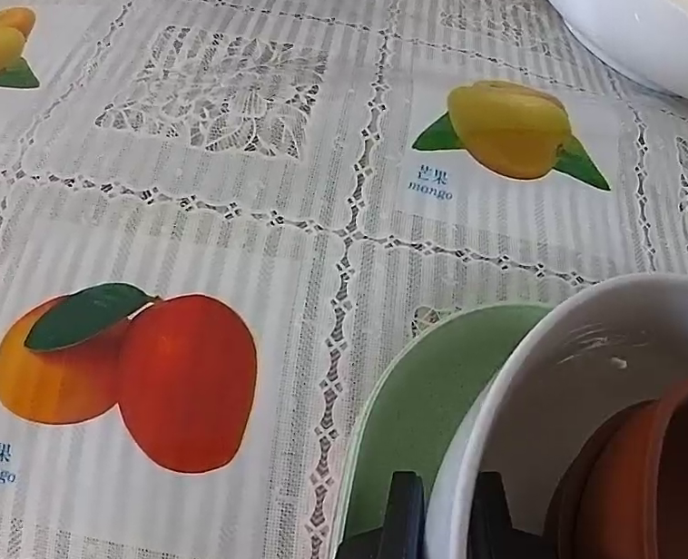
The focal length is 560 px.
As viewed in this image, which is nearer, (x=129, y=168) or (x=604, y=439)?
(x=604, y=439)

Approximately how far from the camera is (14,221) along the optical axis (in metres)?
0.169

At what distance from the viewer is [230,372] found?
0.518 ft

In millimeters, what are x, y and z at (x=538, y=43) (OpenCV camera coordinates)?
(98, -130, 268)

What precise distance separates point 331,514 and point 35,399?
0.093 metres

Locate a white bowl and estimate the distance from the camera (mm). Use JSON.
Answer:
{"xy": [643, 343], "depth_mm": 115}

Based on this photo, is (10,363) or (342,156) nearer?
(10,363)

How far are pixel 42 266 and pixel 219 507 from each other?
9.5 cm

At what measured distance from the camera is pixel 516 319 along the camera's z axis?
0.404ft

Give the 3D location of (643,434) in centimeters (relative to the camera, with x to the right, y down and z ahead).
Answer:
(5.2, 2.6, 8.4)

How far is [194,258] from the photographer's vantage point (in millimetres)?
173

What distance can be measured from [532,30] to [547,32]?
0.012m

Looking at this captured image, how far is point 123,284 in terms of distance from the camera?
16.5 centimetres

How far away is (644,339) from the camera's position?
0.114 m

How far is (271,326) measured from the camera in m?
0.167

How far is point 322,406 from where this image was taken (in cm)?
15.7

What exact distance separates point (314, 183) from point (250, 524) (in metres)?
0.114

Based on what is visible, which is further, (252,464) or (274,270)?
(274,270)
